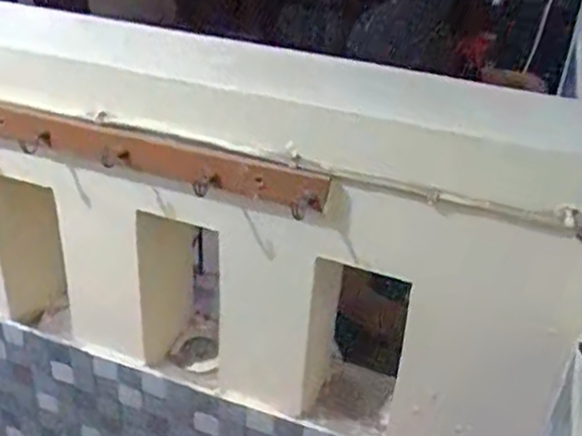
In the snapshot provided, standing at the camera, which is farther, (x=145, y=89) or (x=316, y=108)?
(x=145, y=89)

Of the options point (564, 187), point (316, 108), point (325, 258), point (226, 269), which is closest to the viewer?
point (564, 187)

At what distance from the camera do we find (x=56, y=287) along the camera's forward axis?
3.190ft

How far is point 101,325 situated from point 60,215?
178mm

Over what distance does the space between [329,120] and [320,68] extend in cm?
9.9

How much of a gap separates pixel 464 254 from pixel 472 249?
1.3 centimetres

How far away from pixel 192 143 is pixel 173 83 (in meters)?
0.071

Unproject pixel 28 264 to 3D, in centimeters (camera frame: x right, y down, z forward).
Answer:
(-37.4, 6.6, 96.1)

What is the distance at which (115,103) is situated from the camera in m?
0.782

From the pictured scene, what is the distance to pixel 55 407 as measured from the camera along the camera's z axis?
3.623 feet

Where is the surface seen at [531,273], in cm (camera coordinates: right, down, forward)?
(23.9, 5.5, 68.5)

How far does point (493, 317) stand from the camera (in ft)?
2.448

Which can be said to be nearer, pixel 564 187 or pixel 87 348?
pixel 564 187

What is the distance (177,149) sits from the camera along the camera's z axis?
29.96 inches

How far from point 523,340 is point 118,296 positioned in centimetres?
52.8

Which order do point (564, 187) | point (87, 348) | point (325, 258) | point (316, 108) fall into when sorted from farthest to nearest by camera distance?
point (87, 348) > point (325, 258) > point (316, 108) > point (564, 187)

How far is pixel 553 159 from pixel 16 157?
65.0 centimetres

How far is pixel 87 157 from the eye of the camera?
0.803 meters

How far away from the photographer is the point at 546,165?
0.584 metres

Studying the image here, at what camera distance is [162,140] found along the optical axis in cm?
76.5

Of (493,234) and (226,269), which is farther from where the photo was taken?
(226,269)

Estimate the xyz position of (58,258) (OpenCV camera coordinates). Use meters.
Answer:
(-0.324, 0.056, 0.941)

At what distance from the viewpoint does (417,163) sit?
657mm
